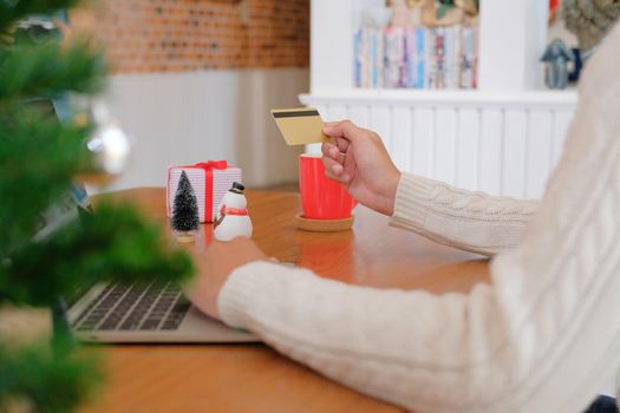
How long does the small green christmas tree figurine seen at (186, 210) measure from end to end? Measure in feet. Return JSON.
=> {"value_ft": 0.3}
The gift box with red ribbon seen at (203, 184) or the laptop keyboard seen at (135, 308), farther from camera? Return JSON.
=> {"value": "gift box with red ribbon"}
how long the red ceramic mug seen at (321, 191) in real life
Measure in feet. Return JSON.
=> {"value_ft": 0.4}
Estimate the gift box with red ribbon seen at (203, 184)'s real width, not how big it looks in the image. Measure in feet. Return JSON.
=> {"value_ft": 0.4}
